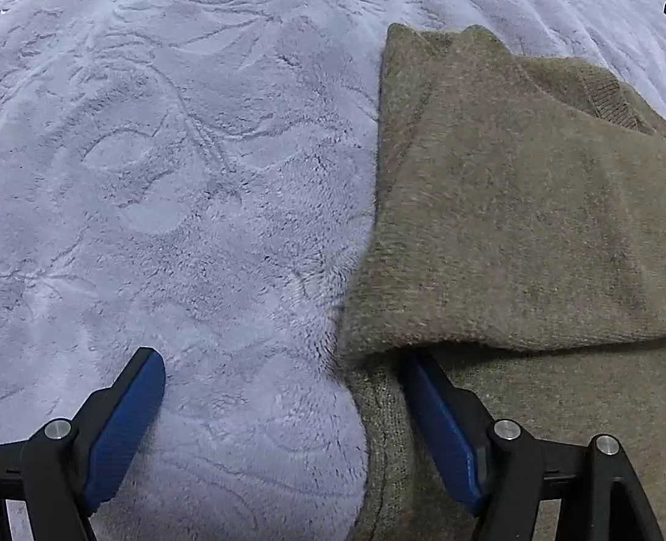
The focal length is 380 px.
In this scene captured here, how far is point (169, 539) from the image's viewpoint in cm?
9.1

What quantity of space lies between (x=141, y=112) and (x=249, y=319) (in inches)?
3.94

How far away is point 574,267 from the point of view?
13.4cm

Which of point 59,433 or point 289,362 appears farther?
point 289,362

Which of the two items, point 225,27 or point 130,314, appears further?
point 225,27

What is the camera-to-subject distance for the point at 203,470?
0.10 meters

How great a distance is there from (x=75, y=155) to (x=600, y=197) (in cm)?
23.9

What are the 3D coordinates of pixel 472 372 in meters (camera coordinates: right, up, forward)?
(0.050, -0.036, 0.125)

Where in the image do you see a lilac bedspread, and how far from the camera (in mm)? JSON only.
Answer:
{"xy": [94, 139], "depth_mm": 129}

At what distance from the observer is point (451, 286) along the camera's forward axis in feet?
0.37

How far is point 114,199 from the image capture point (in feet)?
0.41

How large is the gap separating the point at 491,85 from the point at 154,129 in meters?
0.16

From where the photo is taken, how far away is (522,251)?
13.1cm

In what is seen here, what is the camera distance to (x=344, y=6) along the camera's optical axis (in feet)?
0.55

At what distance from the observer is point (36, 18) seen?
0.462 feet

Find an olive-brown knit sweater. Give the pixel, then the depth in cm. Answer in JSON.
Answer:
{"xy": [554, 226], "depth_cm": 13.9}

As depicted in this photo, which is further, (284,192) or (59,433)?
(284,192)

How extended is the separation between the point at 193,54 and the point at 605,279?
21.2cm

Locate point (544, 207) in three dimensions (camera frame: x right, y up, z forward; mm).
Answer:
(91, 25, 140)
